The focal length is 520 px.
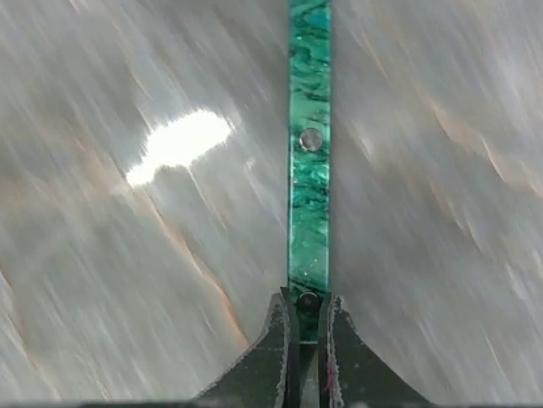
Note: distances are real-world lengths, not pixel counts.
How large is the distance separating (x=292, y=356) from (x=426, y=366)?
7.3 centimetres

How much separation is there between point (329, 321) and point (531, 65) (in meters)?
0.102

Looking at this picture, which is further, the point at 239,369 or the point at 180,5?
the point at 180,5

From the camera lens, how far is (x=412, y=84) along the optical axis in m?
0.153

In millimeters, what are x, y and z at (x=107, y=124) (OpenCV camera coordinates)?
(-46, -22, 153)

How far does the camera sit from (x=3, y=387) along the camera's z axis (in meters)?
0.154

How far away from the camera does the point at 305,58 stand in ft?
0.482

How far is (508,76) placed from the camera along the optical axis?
153 millimetres

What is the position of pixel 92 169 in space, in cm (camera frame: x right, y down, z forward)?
(-5.1, -1.0, 15.3)

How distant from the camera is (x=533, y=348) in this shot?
0.154 meters

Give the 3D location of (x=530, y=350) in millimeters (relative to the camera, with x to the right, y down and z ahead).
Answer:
(83, 47, 154)

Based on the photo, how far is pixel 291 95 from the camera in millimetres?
147

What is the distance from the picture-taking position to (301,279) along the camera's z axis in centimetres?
14.6

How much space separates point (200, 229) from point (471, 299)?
8.6 centimetres

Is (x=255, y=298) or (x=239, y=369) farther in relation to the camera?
(x=255, y=298)

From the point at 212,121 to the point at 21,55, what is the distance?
55mm

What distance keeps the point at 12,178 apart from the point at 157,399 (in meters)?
0.076

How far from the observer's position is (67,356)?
0.506 ft

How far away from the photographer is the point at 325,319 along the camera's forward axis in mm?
120

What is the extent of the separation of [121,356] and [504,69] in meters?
0.144

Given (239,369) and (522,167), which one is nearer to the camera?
(239,369)
